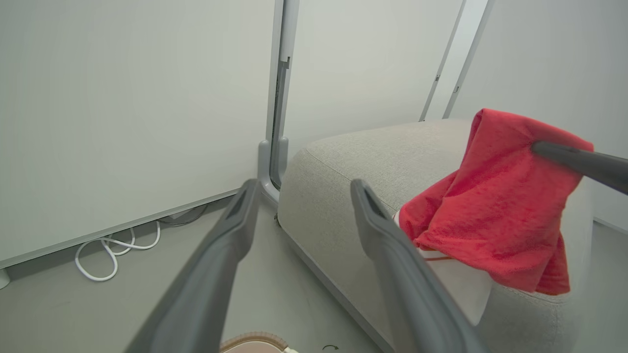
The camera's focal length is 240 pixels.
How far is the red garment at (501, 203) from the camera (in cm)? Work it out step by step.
True span ≈ 12.9 cm
Opposite edges: (478, 268), (533, 119)
Span in pixels = √((533 - 478)² + (268 - 119)²) = 159 px
Distance = focal length × true span / span in pixels = 240 × 12.9 / 159 = 19.5 cm
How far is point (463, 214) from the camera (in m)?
0.208
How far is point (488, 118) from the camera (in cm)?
20.2
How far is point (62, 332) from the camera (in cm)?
43.4
